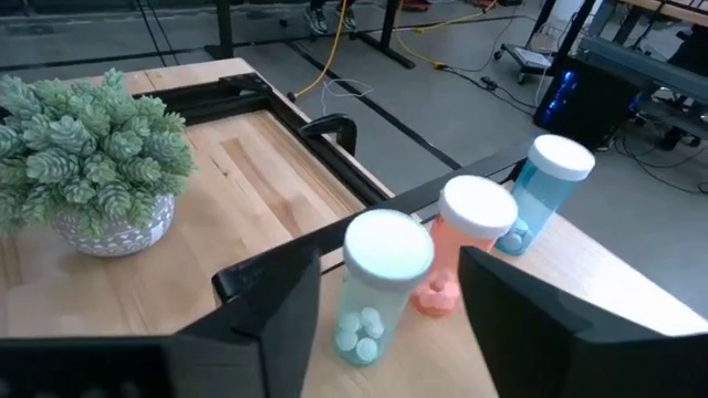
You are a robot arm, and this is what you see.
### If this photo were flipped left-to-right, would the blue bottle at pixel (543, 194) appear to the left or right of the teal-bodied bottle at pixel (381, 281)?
left

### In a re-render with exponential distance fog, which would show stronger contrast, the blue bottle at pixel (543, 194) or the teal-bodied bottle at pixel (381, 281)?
the teal-bodied bottle

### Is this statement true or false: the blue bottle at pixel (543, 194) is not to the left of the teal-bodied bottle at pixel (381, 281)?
true

